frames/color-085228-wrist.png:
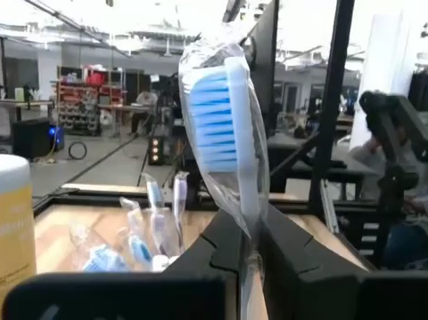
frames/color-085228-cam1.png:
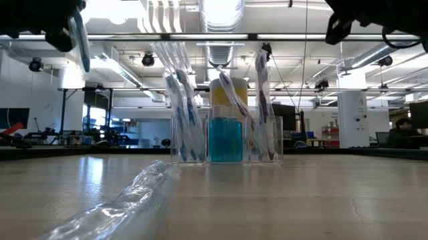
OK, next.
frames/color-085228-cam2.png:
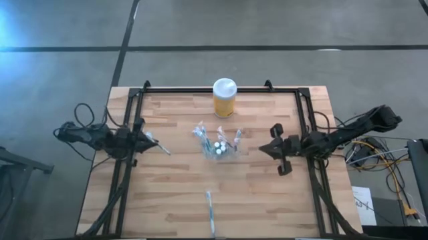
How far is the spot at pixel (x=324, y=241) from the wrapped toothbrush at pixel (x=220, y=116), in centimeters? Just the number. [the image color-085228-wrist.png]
58.8

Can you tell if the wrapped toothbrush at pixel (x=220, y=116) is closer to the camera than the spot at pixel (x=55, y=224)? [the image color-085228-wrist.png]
Yes.

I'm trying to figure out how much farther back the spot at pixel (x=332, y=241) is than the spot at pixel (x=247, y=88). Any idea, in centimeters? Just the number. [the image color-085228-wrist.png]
51.3

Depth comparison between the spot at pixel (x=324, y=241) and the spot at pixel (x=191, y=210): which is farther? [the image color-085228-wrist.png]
spot at pixel (x=191, y=210)

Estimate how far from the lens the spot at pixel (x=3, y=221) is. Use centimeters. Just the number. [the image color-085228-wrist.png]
31.1

